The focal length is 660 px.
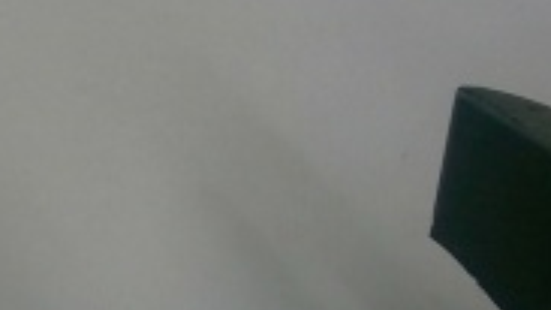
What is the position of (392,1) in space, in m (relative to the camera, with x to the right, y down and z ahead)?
(0.035, -0.047, 0.211)

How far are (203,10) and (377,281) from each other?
101 millimetres

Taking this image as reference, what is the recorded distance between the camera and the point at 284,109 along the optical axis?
19.6 cm

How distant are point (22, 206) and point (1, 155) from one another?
0.065 ft

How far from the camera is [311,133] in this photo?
7.58 inches

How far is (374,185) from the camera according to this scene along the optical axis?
185 mm

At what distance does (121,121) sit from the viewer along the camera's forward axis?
0.197m

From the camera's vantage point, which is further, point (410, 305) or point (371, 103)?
point (371, 103)

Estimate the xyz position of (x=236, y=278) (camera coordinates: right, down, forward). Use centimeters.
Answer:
(-1.1, 3.3, 17.5)

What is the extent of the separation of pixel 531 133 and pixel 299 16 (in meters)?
0.127

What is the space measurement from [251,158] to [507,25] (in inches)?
3.32

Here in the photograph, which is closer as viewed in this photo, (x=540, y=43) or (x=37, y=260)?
(x=37, y=260)

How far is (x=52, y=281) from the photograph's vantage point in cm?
17.6

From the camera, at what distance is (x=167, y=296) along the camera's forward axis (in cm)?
17.4

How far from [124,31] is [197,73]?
0.031 meters

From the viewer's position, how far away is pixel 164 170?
0.190 meters

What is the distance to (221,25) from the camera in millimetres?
210

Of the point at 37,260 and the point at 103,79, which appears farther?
the point at 103,79

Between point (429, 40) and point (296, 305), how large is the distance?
88 mm

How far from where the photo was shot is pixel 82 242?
0.181 meters

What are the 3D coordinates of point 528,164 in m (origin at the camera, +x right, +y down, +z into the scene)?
(0.032, 0.001, 0.093)
